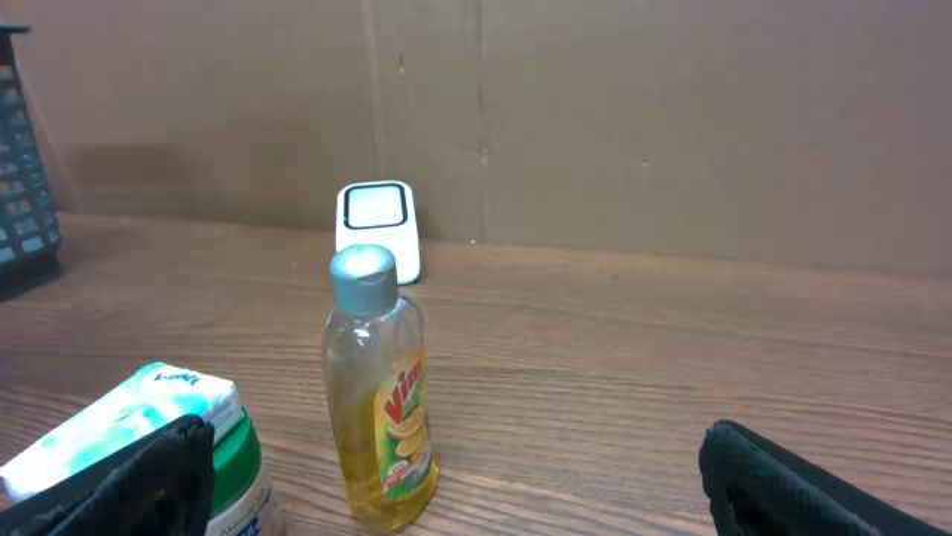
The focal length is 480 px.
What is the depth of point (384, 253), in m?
0.233
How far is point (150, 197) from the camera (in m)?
0.787
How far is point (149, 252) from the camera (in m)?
0.658
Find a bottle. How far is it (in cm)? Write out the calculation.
Location: (375, 364)
Edges: (327, 392), (425, 382)
Size in the image = sqrt((425 - 327)^2 + (392 - 382)^2) = 99 px
Real size: about 5.0 cm
Depth = focal length * real size / size in the image = 480 * 5.0 / 99 = 24.2 cm
